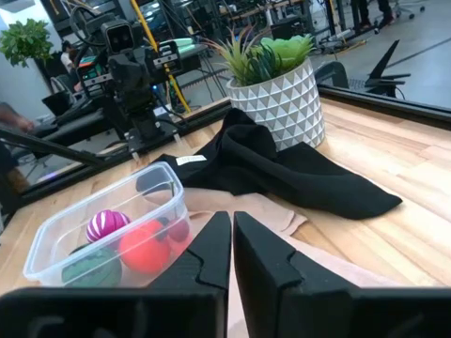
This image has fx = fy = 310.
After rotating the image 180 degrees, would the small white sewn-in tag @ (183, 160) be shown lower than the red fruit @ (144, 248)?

yes

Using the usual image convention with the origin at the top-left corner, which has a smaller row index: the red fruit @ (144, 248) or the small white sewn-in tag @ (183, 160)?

the small white sewn-in tag

